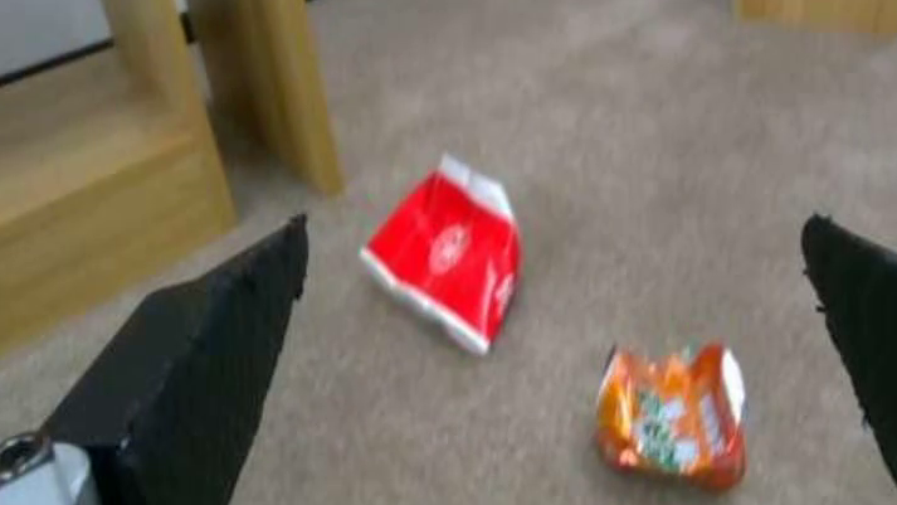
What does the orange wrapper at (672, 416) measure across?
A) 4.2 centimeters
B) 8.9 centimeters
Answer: B)
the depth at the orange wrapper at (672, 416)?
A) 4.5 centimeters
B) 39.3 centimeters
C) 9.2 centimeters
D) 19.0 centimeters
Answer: B)
